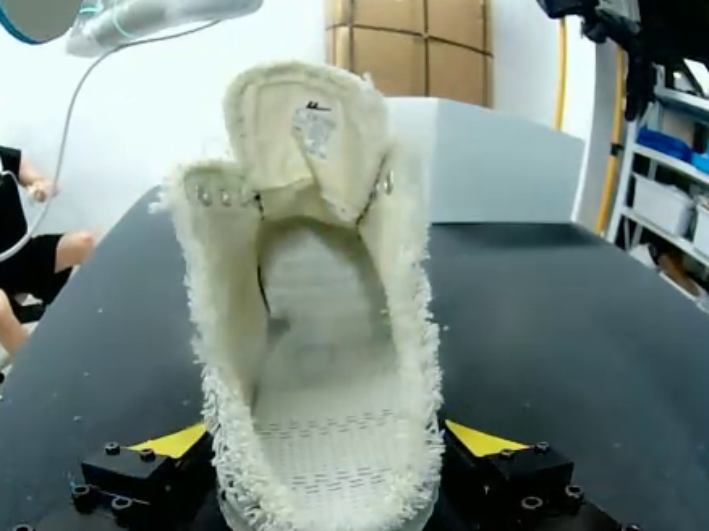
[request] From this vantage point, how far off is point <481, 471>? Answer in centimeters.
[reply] 7.0 cm
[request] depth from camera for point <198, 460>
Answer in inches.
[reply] 3.0 in
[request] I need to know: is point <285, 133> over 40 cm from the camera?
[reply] no
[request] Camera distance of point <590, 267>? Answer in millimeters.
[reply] 313 mm
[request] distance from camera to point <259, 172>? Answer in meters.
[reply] 0.160 m
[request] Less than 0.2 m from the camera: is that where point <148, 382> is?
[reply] yes
